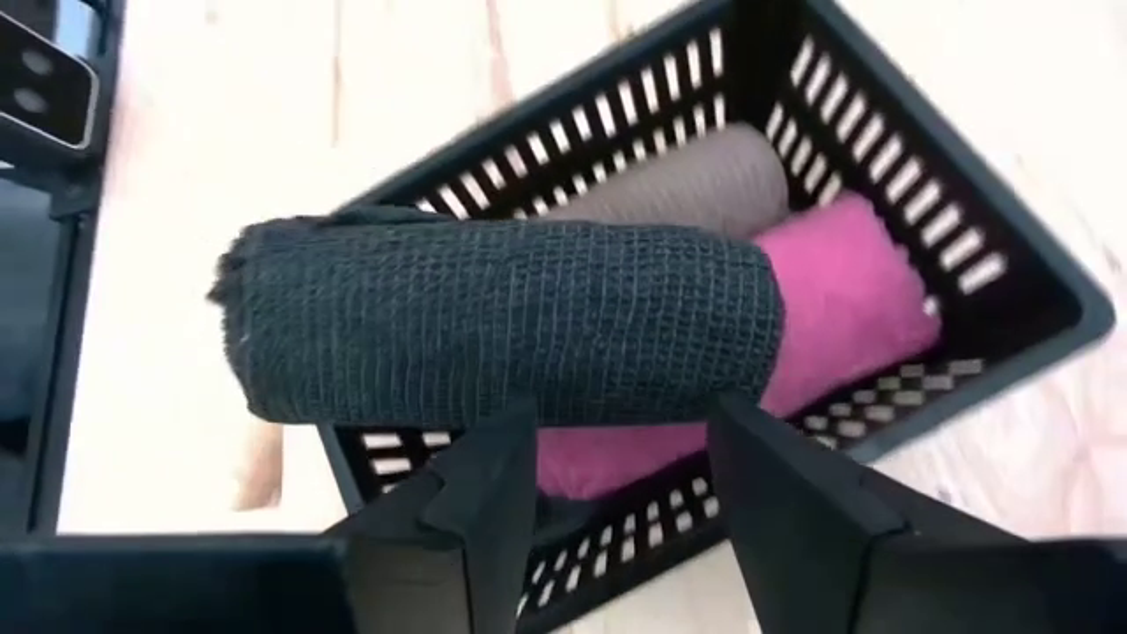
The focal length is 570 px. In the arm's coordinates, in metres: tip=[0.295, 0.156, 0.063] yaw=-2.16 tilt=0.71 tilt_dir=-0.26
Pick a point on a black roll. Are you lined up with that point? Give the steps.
Black roll: at (502, 321)
Going straight down, the gripper lands at: (620, 417)
Offset right in the picture: about -0.018 m
Offset up in the picture: about 0.016 m
Picture right, in the arm's axes = (cos(yaw), sin(yaw)) = (cos(-2.16), sin(-2.16)) = (-0.556, -0.831)
Picture up, in the arm's axes = (-sin(yaw), cos(yaw)) = (0.831, -0.556)
Move = offset right * picture right + offset up * picture up = -0.018 * (-0.556, -0.831) + 0.016 * (0.831, -0.556) = (0.023, 0.006) m
New position = tip + move = (0.295, 0.156) + (0.023, 0.006) = (0.318, 0.162) m
Distance to move = sqrt(0.023^2 + 0.006^2) = 0.024 m
Lined up (within 0.02 m)? 0.024 >= 0.02, so no
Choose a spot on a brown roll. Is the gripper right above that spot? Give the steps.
Brown roll: at (678, 185)
Going straight down, the gripper lands at: (620, 417)
Offset right in the picture: about 0.012 m
Offset up in the picture: about 0.059 m
Picture right, in the arm's axes = (cos(yaw), sin(yaw)) = (cos(-2.16), sin(-2.16)) = (-0.556, -0.831)
Picture up, in the arm's axes = (-sin(yaw), cos(yaw)) = (0.831, -0.556)
Move = offset right * picture right + offset up * picture up = 0.012 * (-0.556, -0.831) + 0.059 * (0.831, -0.556) = (0.042, -0.043) m
New position = tip + move = (0.295, 0.156) + (0.042, -0.043) = (0.337, 0.113) m
Distance to move = sqrt(0.042^2 + (-0.043)^2) = 0.060 m
Lined up (within 0.02 m)? 0.060 >= 0.02, so no
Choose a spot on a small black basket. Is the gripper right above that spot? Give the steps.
Small black basket: at (987, 229)
Going straight down, the gripper lands at: (620, 417)
Offset right in the picture: about 0.072 m
Offset up in the picture: about 0.035 m
Picture right, in the arm's axes = (cos(yaw), sin(yaw)) = (cos(-2.16), sin(-2.16)) = (-0.556, -0.831)
Picture up, in the arm's axes = (-sin(yaw), cos(yaw)) = (0.831, -0.556)
Move = offset right * picture right + offset up * picture up = 0.072 * (-0.556, -0.831) + 0.035 * (0.831, -0.556) = (-0.011, -0.079) m
New position = tip + move = (0.295, 0.156) + (-0.011, -0.079) = (0.284, 0.077) m
Distance to move = sqrt((-0.011)^2 + (-0.079)^2) = 0.080 m
Lined up (within 0.02 m)? 0.080 >= 0.02, so no
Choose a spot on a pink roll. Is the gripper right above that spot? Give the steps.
Pink roll: at (837, 309)
Going straight down, the gripper lands at: (620, 417)
Offset right in the picture: about 0.045 m
Offset up in the picture: about 0.024 m
Picture right, in the arm's axes = (cos(yaw), sin(yaw)) = (cos(-2.16), sin(-2.16)) = (-0.556, -0.831)
Picture up, in the arm's axes = (-sin(yaw), cos(yaw)) = (0.831, -0.556)
Move = offset right * picture right + offset up * picture up = 0.045 * (-0.556, -0.831) + 0.024 * (0.831, -0.556) = (-0.005, -0.051) m
New position = tip + move = (0.295, 0.156) + (-0.005, -0.051) = (0.290, 0.105) m
Distance to move = sqrt((-0.005)^2 + (-0.051)^2) = 0.051 m
Lined up (within 0.02 m)? 0.051 >= 0.02, so no
